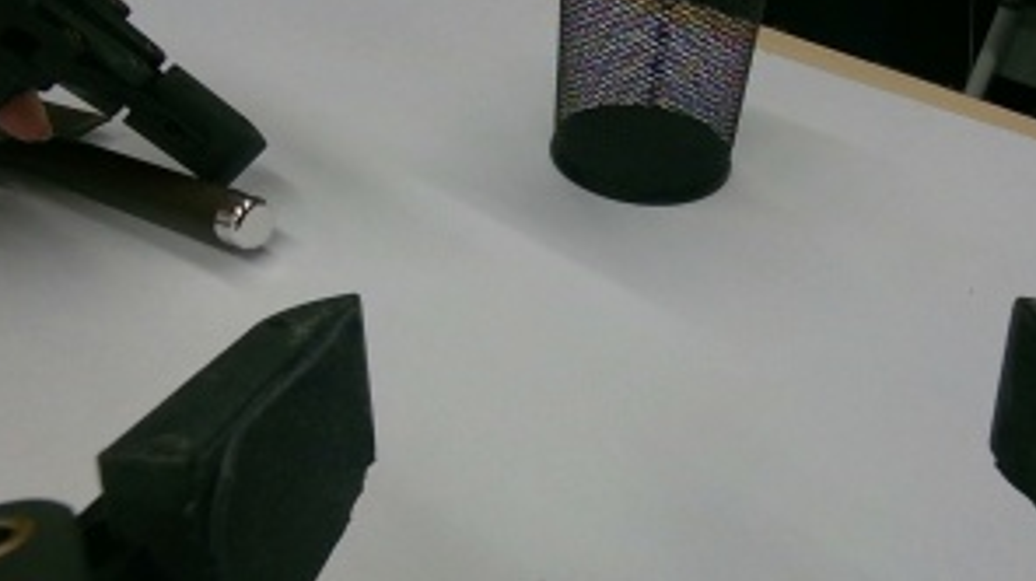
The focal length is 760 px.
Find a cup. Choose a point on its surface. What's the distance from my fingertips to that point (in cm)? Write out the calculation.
Where the fingertips would meet: at (674, 330), depth ≈ 11.2 cm
Cup: at (638, 40), depth ≈ 27.9 cm
Forward = object depth - fingertip depth = 27.9 - 11.2 = 16.7 cm
Right of the fingertips ≈ 0.0 cm
Down from the fingertips ≈ -9.7 cm
Total distance = sqrt(forward^2 + right^2 + down^2) = sqrt(16.7^2 + 0.0^2 + (-9.7)^2) = 19.3 cm
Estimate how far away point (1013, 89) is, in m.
1.677
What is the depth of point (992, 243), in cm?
32.7
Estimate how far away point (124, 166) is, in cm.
27.6
